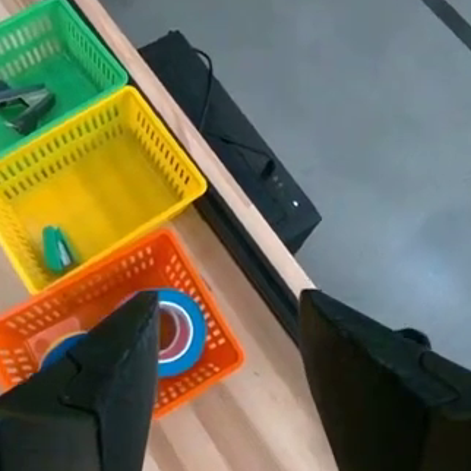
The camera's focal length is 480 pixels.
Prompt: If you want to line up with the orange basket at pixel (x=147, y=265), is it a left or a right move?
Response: left

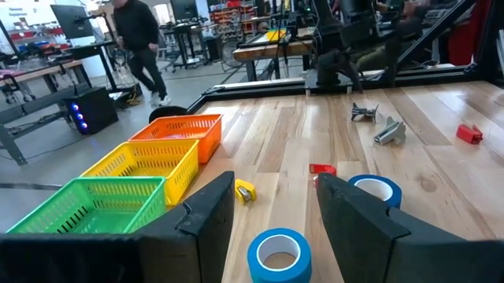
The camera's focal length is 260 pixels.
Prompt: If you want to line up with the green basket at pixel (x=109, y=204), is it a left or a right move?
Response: left

